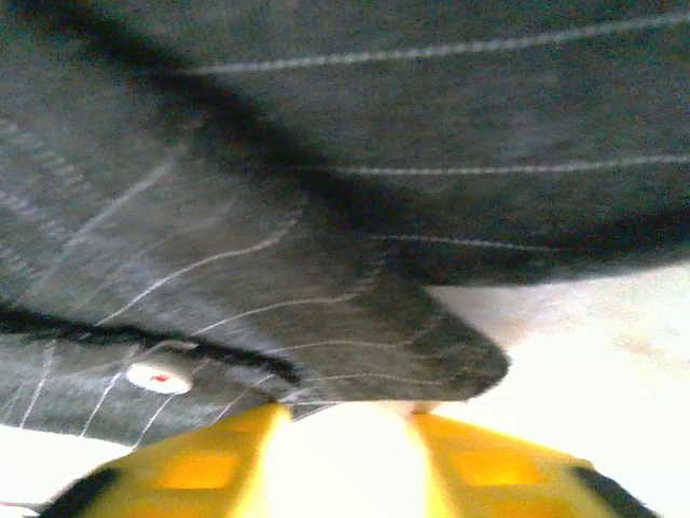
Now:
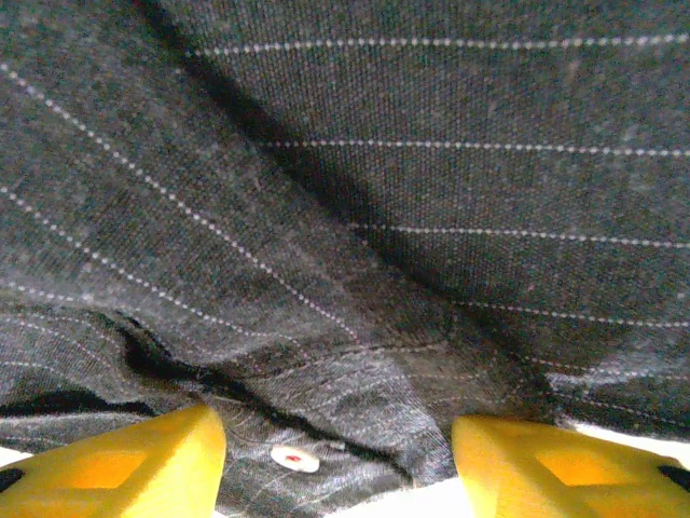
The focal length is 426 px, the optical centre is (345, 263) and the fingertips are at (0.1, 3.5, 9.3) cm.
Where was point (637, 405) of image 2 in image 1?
[531, 234]
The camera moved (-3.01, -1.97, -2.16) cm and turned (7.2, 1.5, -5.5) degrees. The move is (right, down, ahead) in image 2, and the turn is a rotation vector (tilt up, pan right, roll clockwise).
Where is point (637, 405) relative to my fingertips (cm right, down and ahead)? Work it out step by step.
In image 1: (531, 234)
Lens distortion: small
With the camera's turn undone = (531, 234) rotated by (-7.2, -1.5, 5.5) degrees = (518, 305)
Shift in x = 518 − 637 = -119 px
Pixels from centre = 518 − 345 = 173 px
Depth = (focal length × move right − pixels from centre × move ahead) / shift = (426 × (-3.01) − 173 × (-2.16)) / (-119) = (-1282.26 − (-373.68)) / (-119) = -908.58 / (-119) = 7.6 cm
Right of the camera = (x − centre x) × depth / focal length = (637 − 345) × 7.6 / 426 = 5.2 cm
Down from the camera = (y − centre y) × depth / focal length = (405 − 263) × 7.6 / 426 = 2.5 cm
Offset = (right, down, depth) − fingertips = (5.2, 2.5, 7.6) − (0.1, 3.5, 9.3) = (5.1, -1.0, -1.7) cm
Between the fingers? no
